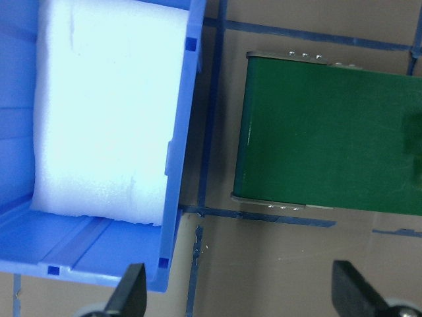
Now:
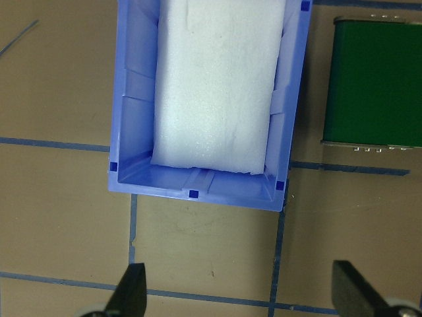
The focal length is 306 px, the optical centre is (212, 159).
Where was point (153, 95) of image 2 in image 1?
[32, 128]
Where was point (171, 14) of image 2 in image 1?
[53, 29]
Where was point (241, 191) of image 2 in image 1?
[122, 261]
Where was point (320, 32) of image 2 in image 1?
[239, 62]
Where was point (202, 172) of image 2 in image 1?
[93, 221]
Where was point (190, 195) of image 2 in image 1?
[50, 272]
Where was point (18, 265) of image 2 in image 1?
out of view
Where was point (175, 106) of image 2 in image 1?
[60, 143]
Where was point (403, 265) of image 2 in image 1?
out of view
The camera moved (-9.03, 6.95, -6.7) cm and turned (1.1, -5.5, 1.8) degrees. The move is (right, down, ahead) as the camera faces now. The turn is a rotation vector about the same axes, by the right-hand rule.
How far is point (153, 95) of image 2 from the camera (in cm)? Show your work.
In image 1: (32, 128)
Lens distortion: small
Without the rotation = (32, 128) rotated by (-1.1, 5.5, -1.8) degrees = (69, 140)
Disparity in x = 69 - 153 = -84 px
Pixels from centre = 69 - 212 = -143 px
Depth = (focal length * move right - pixels from centre * move ahead) / disparity = (306 * (-9.03) - (-143) * (-6.7)) / (-84) = (-2763.18 - 958.1) / (-84) = -3721.28 / (-84) = 44.3 cm
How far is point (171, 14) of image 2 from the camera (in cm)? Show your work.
In image 1: (53, 29)
Lens distortion: small
Without the rotation = (53, 29) rotated by (-1.1, 5.5, -1.8) degrees = (86, 46)
Disparity in x = 86 - 171 = -85 px
Pixels from centre = 86 - 212 = -126 px
Depth = (focal length * move right - pixels from centre * move ahead) / disparity = (306 * (-9.03) - (-126) * (-6.7)) / (-85) = (-2763.18 - 844.2) / (-85) = -3607.38 / (-85) = 42.4 cm
